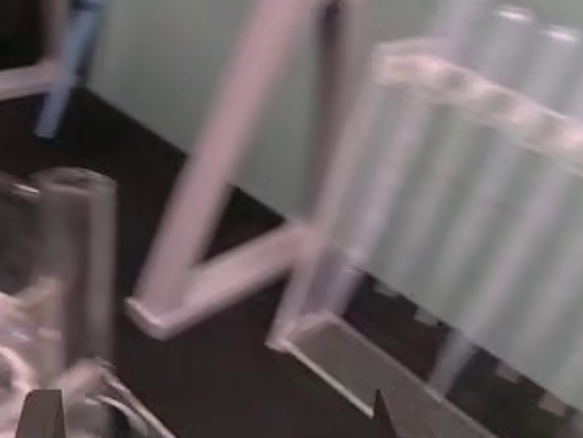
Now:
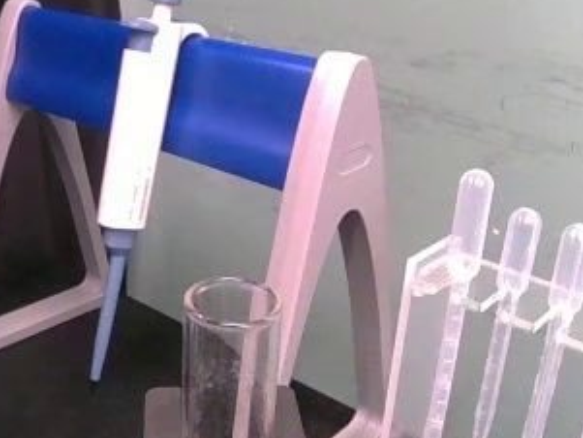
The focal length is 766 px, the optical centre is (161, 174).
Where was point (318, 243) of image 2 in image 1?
[296, 17]
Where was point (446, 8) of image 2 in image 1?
out of view
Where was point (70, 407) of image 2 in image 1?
[12, 172]
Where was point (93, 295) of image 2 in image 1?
[50, 76]
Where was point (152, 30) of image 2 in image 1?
out of view
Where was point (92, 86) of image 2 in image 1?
out of view
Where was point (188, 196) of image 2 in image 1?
[160, 14]
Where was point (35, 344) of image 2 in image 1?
out of view
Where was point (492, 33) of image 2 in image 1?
out of view
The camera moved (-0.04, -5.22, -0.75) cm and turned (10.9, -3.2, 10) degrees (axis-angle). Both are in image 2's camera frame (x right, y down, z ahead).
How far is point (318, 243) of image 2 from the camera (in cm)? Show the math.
Same point in image 1: (296, 17)
Lens distortion: small
With the camera's turn undone = (296, 17) rotated by (-10.9, 3.2, -10) degrees = (320, 139)
Shift in y = 139 − 243 = -104 px
Pixels from centre = 139 − 174 = -35 px
Depth = (focal length × move down − pixels from centre × move ahead) ÷ shift = (766 × (-5.22) − (-35) × (-0.75)) ÷ (-104) = (-3998.52 − 26.25) ÷ (-104) = -4024.77 ÷ (-104) = 38.7 cm
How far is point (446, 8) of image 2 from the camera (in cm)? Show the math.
Same point in image 1: out of view, so can't triangulate
Depth ≈ 73.5 cm
